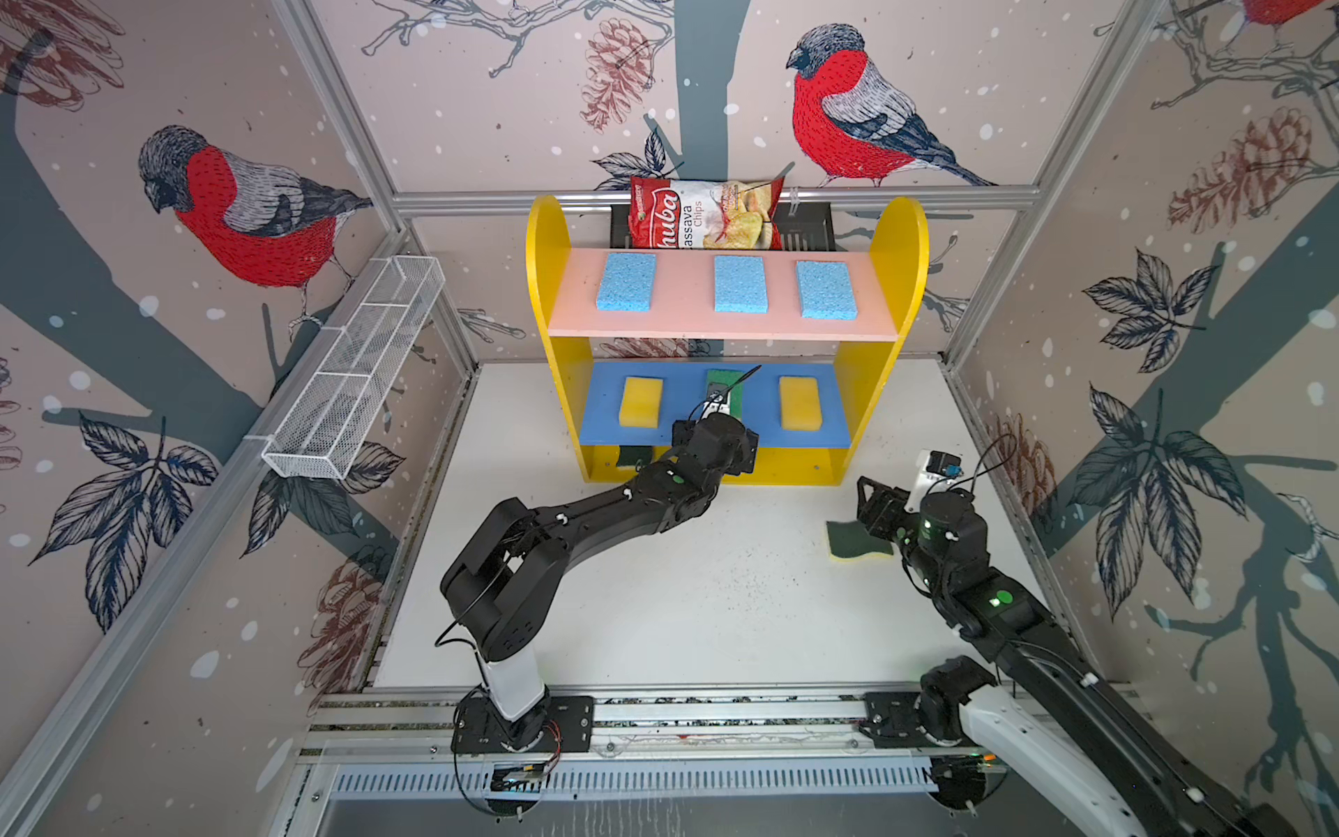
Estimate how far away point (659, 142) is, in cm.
90.2
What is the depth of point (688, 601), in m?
0.873
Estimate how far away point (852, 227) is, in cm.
101.6
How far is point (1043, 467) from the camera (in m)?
0.954
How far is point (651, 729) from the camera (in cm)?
74.9
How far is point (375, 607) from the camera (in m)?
0.906
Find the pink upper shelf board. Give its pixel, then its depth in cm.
(682, 305), 74.0 cm
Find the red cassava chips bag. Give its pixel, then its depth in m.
(740, 214), 0.877 m
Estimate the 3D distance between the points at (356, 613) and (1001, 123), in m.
1.389
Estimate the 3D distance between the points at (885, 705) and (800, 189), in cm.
87.6
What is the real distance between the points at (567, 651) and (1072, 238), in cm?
120.0
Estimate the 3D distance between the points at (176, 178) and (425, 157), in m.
0.397
